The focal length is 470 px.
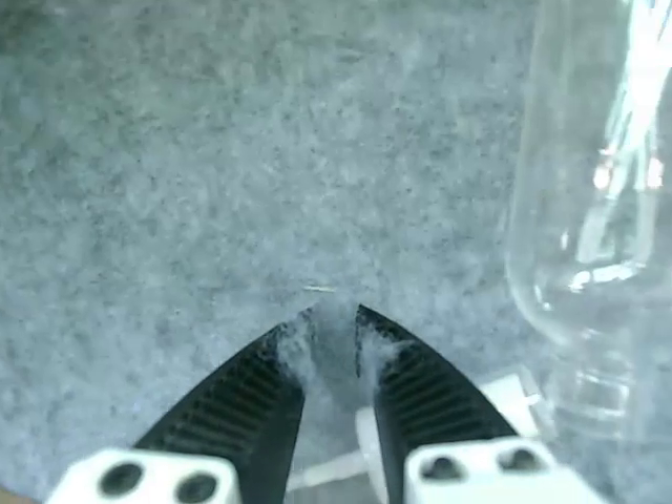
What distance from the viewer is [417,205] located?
0.387 feet

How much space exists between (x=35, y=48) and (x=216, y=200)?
0.067 meters

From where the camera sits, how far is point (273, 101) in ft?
0.399

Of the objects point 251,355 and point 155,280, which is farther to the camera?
point 155,280

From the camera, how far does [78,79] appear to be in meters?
0.130

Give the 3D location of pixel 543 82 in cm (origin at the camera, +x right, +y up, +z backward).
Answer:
(4.9, 3.9, -11.1)

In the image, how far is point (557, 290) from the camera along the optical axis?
0.114 meters

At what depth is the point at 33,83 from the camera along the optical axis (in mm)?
132

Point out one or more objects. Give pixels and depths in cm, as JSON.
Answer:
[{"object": "bottle", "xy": [588, 210], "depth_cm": 11.2}]

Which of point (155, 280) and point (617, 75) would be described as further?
point (155, 280)

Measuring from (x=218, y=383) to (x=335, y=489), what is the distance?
0.174 feet

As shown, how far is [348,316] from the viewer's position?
123mm

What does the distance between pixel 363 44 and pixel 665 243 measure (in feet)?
0.279

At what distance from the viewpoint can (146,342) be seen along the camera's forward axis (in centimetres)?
13.3

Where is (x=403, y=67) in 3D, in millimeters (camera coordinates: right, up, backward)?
(17, 45, -116)

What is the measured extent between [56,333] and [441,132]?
0.396 feet

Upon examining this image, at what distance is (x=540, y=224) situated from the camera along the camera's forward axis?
0.114m
